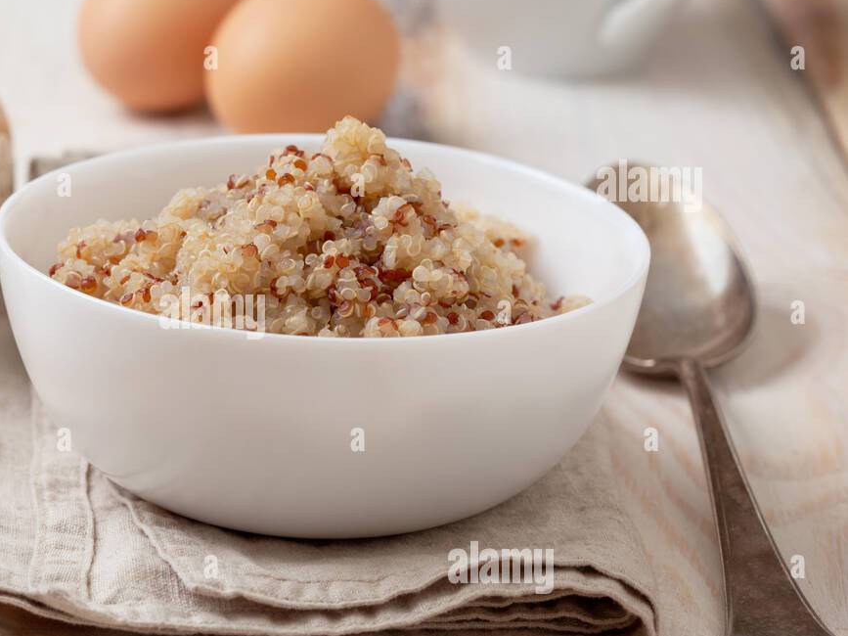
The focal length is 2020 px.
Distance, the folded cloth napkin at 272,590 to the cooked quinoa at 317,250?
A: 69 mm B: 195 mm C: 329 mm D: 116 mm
A: 69 mm
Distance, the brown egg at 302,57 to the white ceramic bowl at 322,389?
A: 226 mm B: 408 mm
A: 226 mm
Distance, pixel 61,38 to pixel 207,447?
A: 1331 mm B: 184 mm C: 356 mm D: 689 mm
C: 356 mm
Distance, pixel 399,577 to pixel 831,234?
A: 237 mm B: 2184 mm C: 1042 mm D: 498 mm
A: 237 mm
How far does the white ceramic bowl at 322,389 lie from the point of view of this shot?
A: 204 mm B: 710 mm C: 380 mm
C: 380 mm
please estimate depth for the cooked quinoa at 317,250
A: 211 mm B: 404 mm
B: 404 mm
